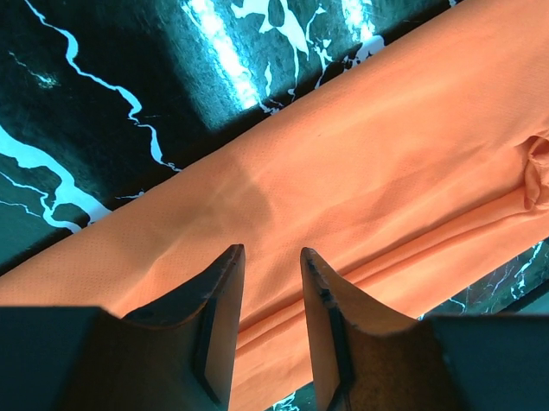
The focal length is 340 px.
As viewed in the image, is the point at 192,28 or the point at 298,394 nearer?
the point at 192,28

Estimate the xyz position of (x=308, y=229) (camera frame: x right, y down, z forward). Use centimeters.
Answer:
(1.8, 1.3, 18.2)

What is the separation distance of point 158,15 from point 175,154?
48 millimetres

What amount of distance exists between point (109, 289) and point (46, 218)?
0.041 meters

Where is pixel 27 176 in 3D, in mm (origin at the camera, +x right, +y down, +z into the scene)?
(-85, -10, 116)

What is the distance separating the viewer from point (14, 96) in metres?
0.102

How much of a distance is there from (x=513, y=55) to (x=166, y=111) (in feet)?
0.562

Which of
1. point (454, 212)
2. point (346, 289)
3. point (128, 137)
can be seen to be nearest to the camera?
point (346, 289)

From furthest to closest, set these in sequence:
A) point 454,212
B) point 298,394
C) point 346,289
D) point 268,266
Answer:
point 298,394 > point 454,212 > point 268,266 > point 346,289

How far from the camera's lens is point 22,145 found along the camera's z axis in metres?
0.110

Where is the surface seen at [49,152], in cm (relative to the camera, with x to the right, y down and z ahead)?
(-7.7, -1.8, 11.4)

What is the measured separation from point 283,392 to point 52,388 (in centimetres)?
27.8

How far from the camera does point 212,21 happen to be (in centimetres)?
11.1

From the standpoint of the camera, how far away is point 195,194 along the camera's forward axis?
14.0cm

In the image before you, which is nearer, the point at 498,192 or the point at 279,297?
the point at 279,297

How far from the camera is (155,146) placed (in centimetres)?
12.7

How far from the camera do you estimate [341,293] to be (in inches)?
3.55

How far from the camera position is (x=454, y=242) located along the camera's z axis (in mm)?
225

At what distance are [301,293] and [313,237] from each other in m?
0.044

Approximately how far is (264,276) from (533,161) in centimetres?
18.6

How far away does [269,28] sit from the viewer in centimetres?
12.0

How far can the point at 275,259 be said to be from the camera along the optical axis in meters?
0.185

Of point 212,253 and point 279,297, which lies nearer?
point 212,253
